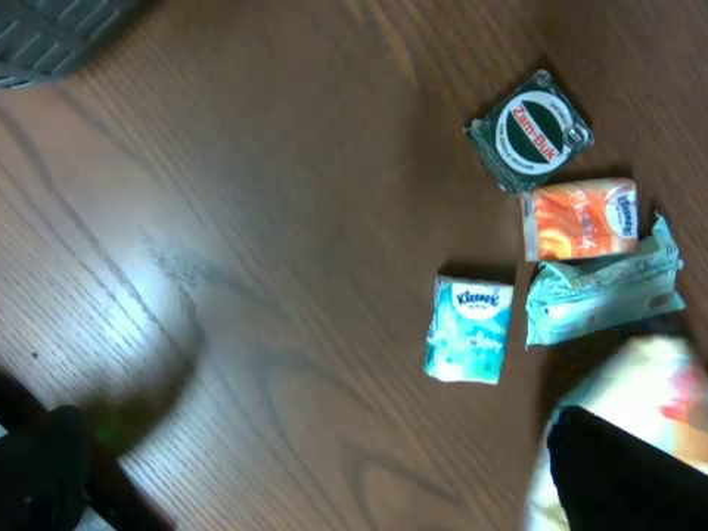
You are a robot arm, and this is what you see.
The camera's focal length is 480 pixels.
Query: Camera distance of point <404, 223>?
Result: ~0.362m
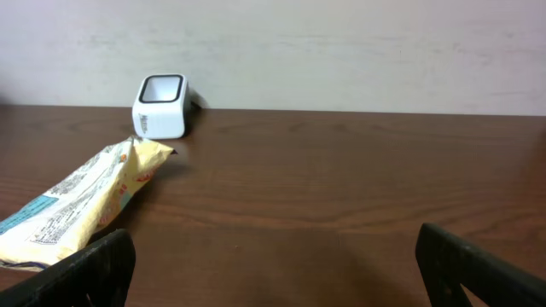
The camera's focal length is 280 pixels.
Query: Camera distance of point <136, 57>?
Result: ~0.565m
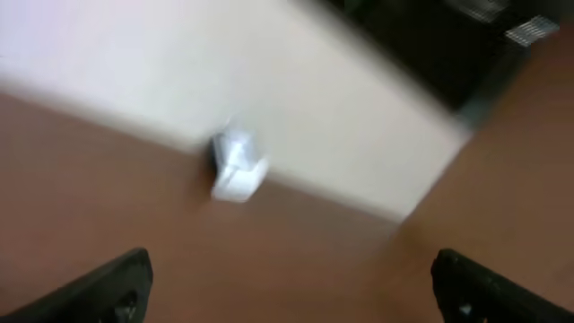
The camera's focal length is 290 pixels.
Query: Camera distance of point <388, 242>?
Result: ~0.733m
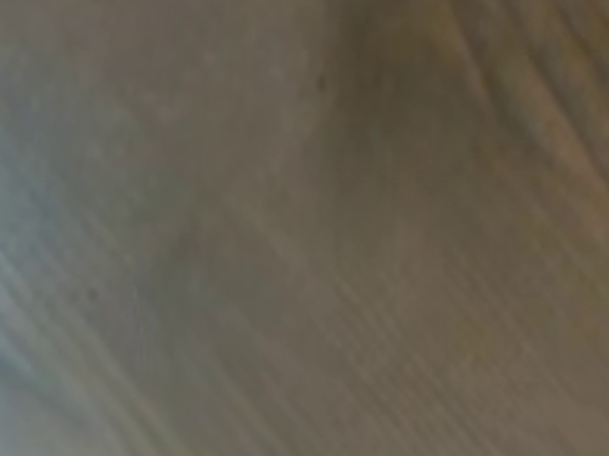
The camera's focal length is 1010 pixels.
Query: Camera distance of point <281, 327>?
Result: ~0.366m
